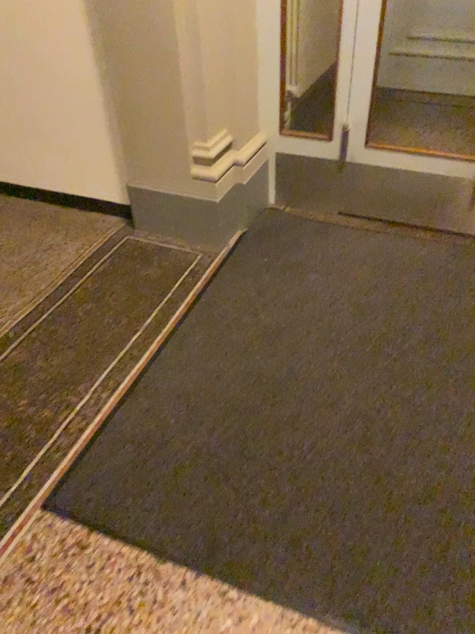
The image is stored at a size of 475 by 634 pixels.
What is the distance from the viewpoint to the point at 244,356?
2.14 m

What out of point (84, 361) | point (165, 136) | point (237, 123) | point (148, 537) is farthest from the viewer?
point (237, 123)

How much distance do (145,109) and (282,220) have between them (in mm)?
952

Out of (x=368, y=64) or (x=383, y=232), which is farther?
(x=383, y=232)

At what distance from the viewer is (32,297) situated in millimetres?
2508

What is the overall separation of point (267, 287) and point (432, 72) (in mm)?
3095

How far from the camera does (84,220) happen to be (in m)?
3.04

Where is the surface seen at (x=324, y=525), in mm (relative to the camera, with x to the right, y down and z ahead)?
(264, 647, 1587)

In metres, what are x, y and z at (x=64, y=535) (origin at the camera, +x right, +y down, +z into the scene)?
(-0.52, 0.68, 1.59)

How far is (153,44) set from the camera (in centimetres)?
226

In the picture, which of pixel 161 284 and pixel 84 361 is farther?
pixel 161 284

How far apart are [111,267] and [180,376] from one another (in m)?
0.87

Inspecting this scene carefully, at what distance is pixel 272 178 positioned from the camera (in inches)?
119

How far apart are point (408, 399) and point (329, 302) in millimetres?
615

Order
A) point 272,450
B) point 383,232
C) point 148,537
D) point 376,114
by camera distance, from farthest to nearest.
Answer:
point 376,114
point 383,232
point 272,450
point 148,537

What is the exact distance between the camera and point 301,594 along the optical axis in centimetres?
145

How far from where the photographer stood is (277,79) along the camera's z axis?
2.70 meters

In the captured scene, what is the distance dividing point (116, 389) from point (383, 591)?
1150 millimetres

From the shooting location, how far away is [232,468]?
1.75 meters

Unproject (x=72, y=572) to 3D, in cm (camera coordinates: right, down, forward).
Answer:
(-47, 75, 151)

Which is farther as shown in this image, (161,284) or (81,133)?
(81,133)

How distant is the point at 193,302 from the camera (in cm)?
242

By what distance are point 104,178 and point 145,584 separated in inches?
82.6
